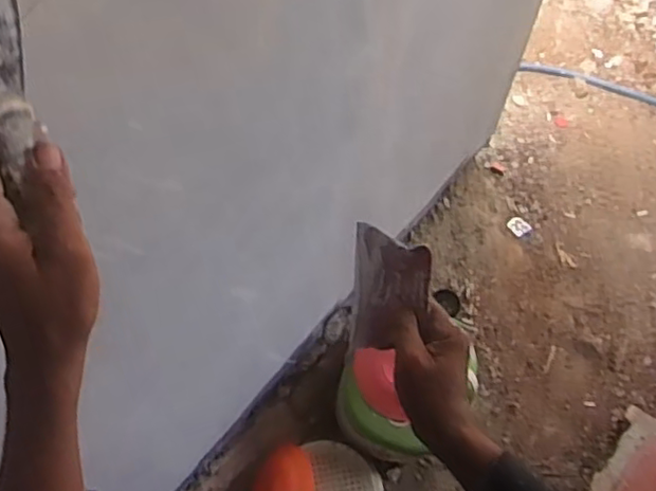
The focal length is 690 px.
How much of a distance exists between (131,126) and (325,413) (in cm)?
114.9

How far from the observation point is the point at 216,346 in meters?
1.03

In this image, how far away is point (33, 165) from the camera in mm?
405

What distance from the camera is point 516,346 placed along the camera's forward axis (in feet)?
5.36

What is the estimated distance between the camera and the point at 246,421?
1503 mm

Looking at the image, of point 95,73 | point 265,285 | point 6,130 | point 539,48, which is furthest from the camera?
point 539,48

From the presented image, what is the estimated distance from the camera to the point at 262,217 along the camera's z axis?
2.823 ft

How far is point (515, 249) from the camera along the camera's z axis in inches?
66.44

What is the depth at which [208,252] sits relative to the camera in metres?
0.79

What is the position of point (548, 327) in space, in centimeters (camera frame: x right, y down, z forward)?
(52.8, 19.6, 164.2)

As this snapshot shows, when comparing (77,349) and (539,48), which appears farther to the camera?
(539,48)

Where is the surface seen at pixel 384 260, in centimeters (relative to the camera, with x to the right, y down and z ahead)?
(5.3, 1.4, 63.6)

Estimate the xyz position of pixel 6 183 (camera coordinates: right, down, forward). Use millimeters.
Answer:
(-189, -36, 403)

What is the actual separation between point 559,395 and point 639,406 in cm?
17.4

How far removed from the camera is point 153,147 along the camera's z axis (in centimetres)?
57.0

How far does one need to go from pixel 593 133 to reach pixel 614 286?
16.52 inches

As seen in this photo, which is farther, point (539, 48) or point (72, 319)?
point (539, 48)

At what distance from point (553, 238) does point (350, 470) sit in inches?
29.93

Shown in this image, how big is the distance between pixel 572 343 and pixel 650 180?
0.48 metres

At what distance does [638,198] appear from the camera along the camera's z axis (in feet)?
5.69

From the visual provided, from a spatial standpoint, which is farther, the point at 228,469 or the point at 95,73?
the point at 228,469

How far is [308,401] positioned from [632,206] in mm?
942

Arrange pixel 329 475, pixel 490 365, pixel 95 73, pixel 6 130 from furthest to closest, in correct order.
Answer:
pixel 490 365, pixel 329 475, pixel 95 73, pixel 6 130
